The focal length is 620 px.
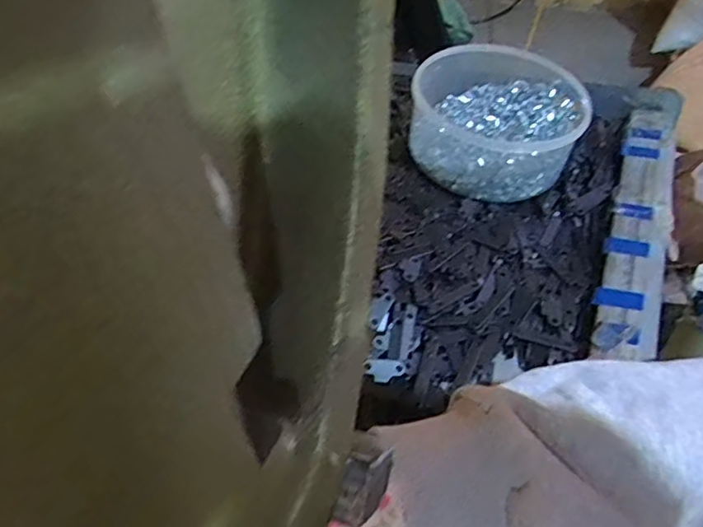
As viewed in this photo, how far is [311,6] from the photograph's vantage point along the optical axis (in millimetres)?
134

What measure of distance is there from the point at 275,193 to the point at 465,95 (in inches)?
19.38

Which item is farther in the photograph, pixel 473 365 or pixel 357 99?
pixel 473 365

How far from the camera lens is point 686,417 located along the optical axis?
0.304 metres

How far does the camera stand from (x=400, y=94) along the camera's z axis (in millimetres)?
664

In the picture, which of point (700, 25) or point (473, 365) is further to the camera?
point (700, 25)

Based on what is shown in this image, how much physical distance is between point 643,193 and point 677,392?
246mm

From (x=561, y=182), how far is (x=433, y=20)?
154.7cm

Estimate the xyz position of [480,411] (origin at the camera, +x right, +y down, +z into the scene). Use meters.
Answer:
(0.062, 0.072, 0.301)

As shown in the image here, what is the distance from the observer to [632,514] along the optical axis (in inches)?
11.39

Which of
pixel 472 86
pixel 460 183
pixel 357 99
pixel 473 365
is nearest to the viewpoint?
pixel 357 99

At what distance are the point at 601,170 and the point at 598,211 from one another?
5.7 cm

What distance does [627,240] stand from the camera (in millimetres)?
481

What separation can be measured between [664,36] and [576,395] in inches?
82.80

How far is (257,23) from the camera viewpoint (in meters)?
0.139

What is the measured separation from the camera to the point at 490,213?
1.713ft

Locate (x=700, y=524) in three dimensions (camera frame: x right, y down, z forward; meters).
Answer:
(0.169, 0.126, 0.300)

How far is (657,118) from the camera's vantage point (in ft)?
1.949

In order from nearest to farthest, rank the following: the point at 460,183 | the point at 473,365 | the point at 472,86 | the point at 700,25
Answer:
1. the point at 473,365
2. the point at 460,183
3. the point at 472,86
4. the point at 700,25

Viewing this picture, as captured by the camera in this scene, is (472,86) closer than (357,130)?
No

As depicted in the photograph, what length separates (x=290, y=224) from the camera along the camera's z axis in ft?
0.504

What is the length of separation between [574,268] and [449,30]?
1.662 meters

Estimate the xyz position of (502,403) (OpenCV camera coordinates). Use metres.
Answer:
(0.072, 0.067, 0.298)
